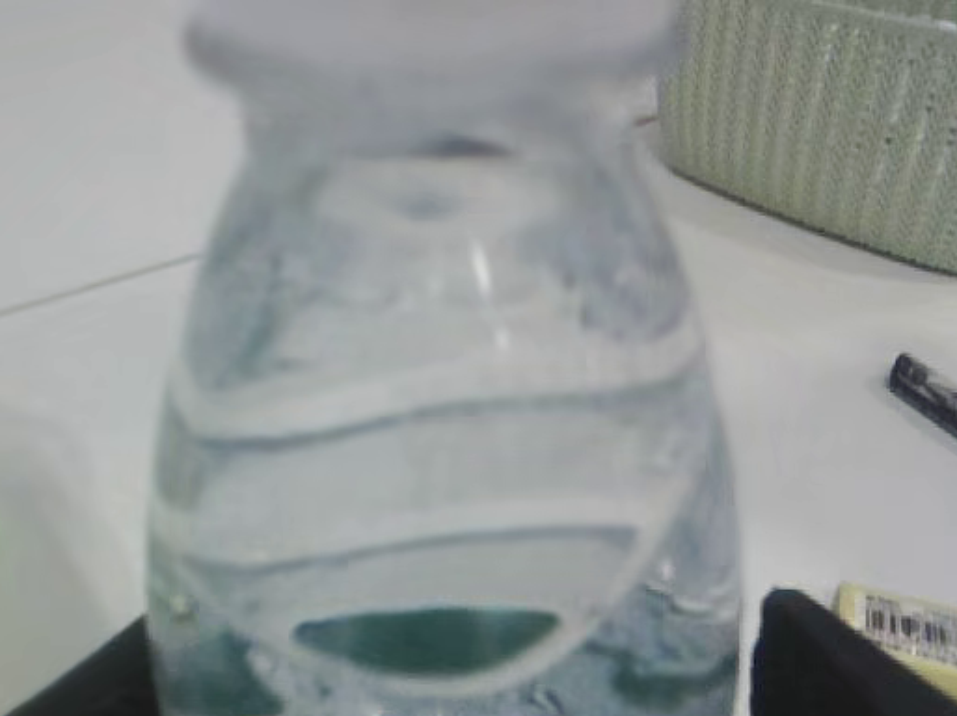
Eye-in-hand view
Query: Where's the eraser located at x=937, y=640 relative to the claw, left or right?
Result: Right
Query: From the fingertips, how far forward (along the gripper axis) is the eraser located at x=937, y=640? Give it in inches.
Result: Approx. 3.3 inches
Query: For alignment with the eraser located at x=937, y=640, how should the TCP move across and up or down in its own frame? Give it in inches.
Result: 4.3 inches right, 2.2 inches down
